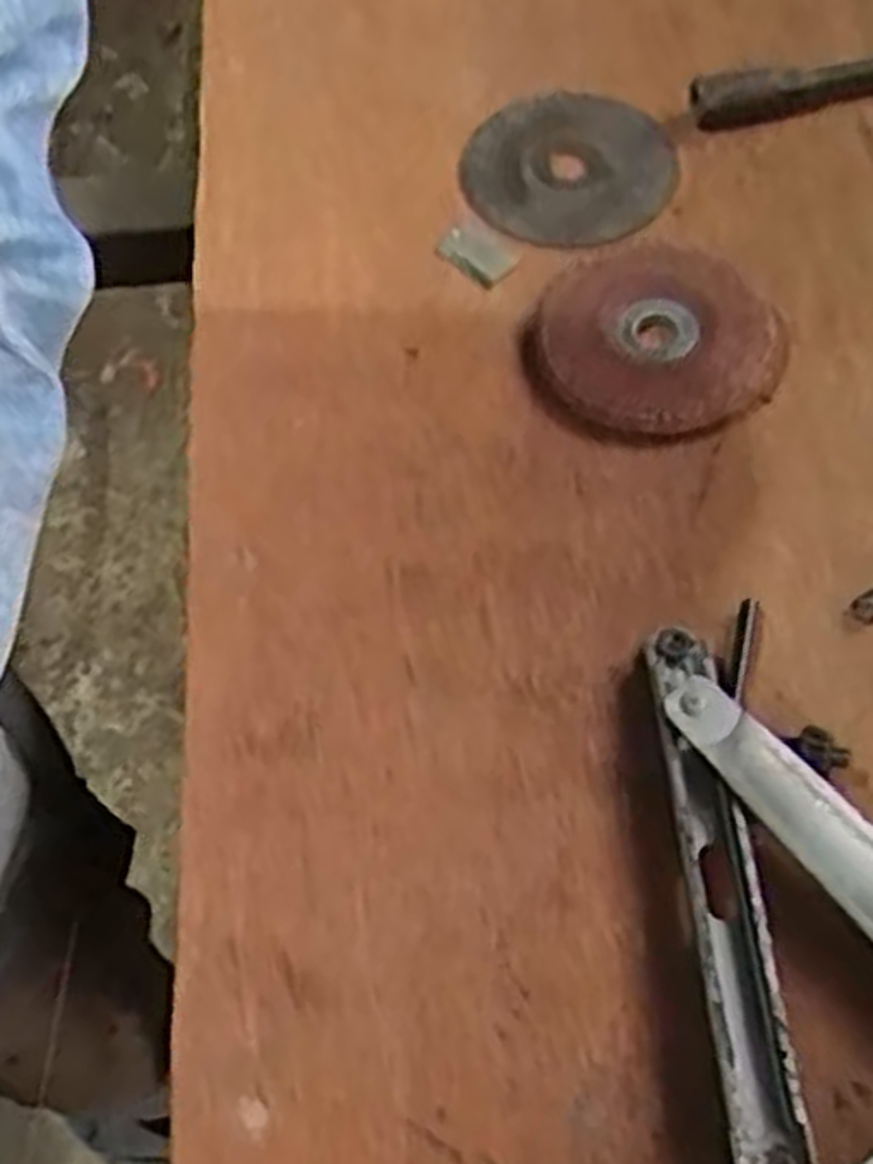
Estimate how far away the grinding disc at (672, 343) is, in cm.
44.7
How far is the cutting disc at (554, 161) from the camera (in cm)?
49.4
